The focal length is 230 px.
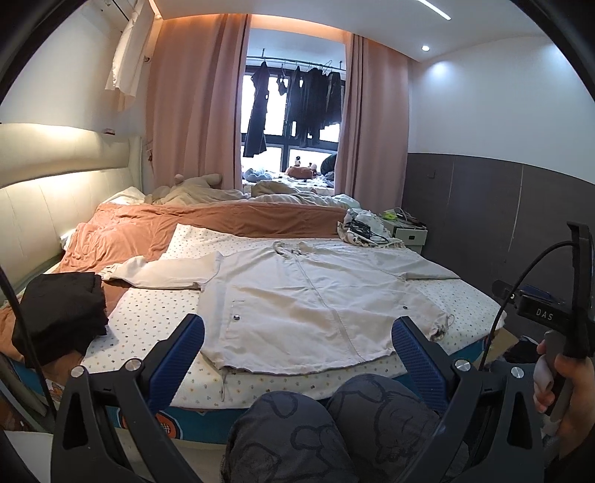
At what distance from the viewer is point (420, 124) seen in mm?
1778

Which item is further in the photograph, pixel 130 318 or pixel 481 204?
pixel 481 204

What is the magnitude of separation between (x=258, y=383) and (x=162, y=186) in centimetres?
180.0

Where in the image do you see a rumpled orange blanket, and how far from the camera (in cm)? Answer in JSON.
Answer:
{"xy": [208, 223], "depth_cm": 106.7}

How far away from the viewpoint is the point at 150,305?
19.91 inches

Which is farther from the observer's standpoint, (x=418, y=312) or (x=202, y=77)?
(x=202, y=77)

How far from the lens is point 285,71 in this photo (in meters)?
1.959

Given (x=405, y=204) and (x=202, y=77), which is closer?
(x=202, y=77)

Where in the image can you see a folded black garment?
[63, 316]

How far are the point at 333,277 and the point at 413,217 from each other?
168.3cm

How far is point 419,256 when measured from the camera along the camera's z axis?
102.8cm

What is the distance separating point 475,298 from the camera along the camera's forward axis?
63.8cm

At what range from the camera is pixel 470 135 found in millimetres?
1228

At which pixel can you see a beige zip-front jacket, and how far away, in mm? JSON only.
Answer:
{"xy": [298, 297], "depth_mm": 606}

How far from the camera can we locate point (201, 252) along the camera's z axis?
2.967 feet

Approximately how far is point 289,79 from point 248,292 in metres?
2.414

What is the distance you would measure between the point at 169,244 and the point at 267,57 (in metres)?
2.247

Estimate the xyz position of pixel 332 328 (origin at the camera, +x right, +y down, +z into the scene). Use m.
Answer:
(0.083, 0.170, 0.480)

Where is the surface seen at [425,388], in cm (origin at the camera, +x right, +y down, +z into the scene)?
(5.1, 5.4, 6.6)

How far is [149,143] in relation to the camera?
1.487 meters
